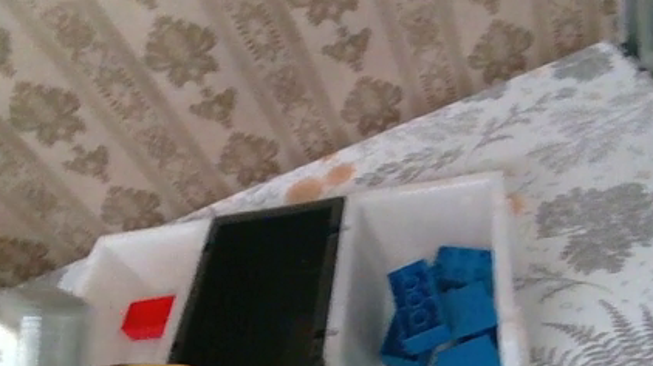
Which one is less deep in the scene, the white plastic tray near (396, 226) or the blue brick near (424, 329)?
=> blue brick
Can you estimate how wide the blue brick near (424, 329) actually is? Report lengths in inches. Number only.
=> 1.2
